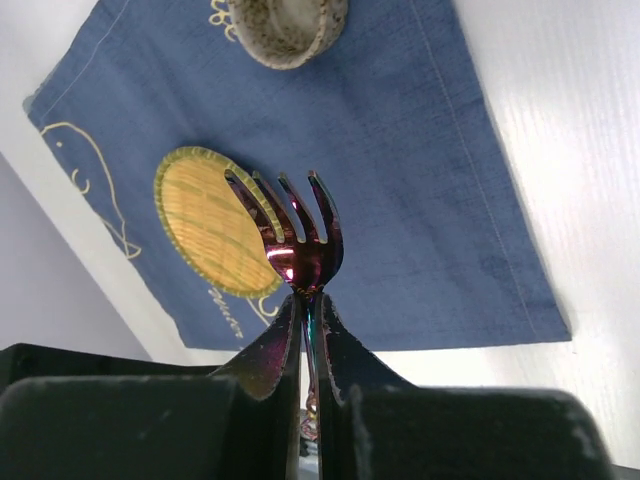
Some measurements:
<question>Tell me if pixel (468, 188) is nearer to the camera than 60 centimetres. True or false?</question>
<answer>True.</answer>
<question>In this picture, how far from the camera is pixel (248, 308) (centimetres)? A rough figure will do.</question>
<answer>50 centimetres.</answer>
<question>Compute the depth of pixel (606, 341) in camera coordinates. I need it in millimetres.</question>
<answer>286 millimetres.</answer>
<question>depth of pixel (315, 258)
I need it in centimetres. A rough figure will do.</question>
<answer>14 centimetres.</answer>
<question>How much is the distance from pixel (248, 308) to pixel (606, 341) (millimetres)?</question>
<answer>371 millimetres.</answer>
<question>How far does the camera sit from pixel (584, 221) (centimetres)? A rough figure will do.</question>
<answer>25 centimetres.</answer>
